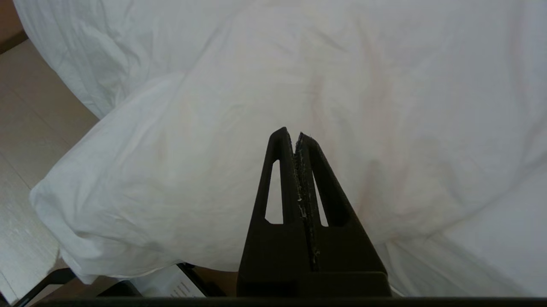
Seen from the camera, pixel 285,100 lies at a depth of 262 mm.
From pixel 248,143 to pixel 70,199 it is 217 mm.
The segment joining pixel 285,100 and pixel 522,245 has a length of 283 mm.
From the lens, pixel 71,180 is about 310 mm away.
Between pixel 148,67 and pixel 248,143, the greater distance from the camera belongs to pixel 148,67.
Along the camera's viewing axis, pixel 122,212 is 287 mm out.
